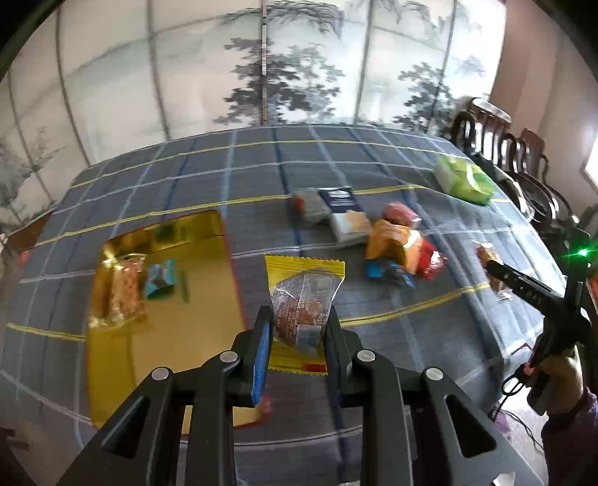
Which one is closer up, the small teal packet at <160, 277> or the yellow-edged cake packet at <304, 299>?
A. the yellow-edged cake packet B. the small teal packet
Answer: A
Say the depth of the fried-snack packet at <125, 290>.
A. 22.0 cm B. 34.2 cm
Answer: A
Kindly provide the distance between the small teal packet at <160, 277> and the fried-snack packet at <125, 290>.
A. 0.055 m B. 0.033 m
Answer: A
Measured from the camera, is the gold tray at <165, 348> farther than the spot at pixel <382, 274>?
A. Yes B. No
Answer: B
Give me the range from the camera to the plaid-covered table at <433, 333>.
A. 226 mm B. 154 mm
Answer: A
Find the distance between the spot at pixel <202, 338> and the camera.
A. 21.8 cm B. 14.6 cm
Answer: A
